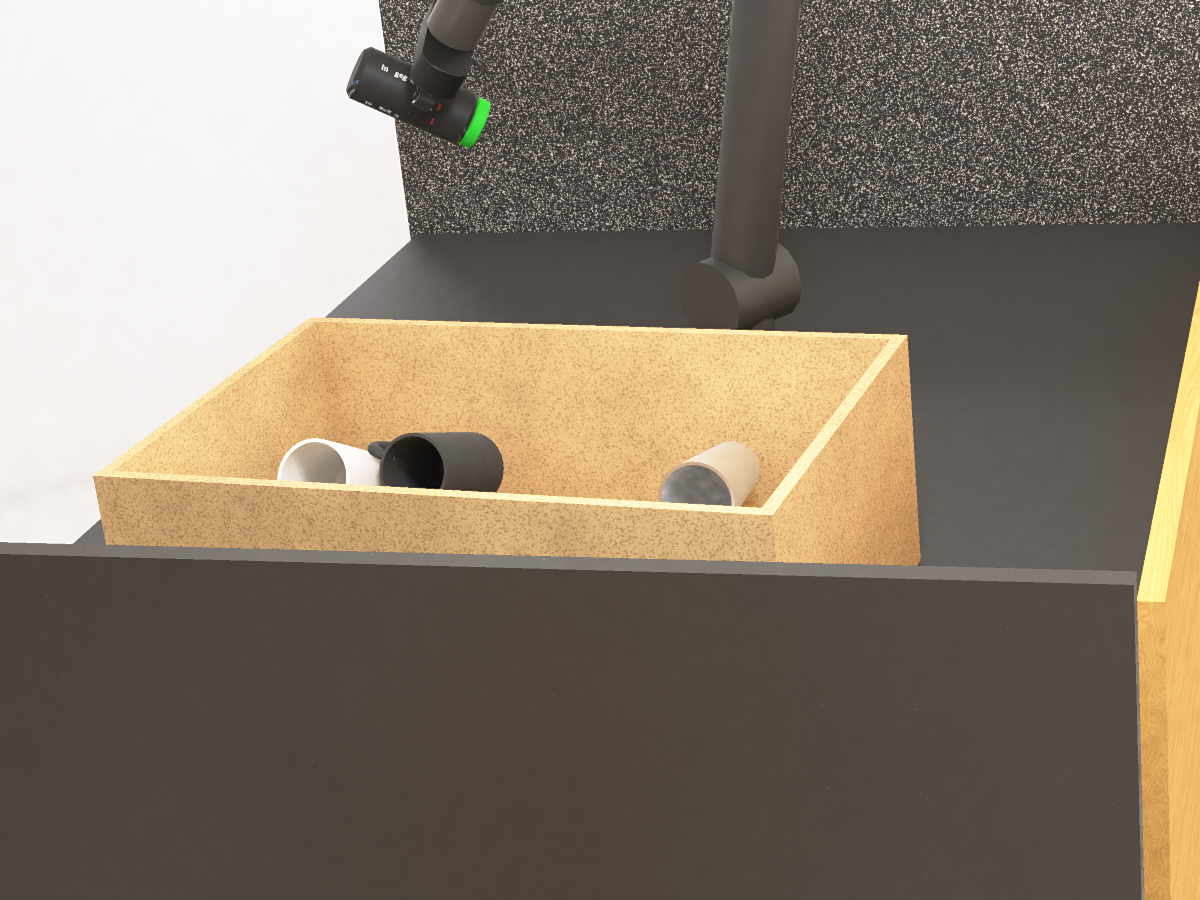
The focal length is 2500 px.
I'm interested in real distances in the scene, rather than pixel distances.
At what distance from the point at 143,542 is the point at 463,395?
16.03 inches

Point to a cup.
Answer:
[707, 482]

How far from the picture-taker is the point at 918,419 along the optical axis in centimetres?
262.9

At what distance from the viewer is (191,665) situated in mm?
1783

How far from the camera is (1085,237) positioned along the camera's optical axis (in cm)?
314.5

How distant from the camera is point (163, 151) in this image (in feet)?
15.199

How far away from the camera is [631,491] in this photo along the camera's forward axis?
2.375 metres

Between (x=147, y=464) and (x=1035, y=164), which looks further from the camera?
(x=1035, y=164)

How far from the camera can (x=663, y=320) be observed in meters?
3.011

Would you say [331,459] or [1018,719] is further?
[331,459]

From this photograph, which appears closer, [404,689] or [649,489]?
[404,689]

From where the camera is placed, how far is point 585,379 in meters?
2.347

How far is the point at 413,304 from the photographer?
10.396 ft

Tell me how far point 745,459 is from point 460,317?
0.924 metres

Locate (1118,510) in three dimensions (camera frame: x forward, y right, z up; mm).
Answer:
(2362, 490, -57)

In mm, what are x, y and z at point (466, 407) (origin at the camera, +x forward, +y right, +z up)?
(2406, -128, 41)

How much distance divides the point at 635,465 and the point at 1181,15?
3.665 feet

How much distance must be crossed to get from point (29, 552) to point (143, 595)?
0.092 metres
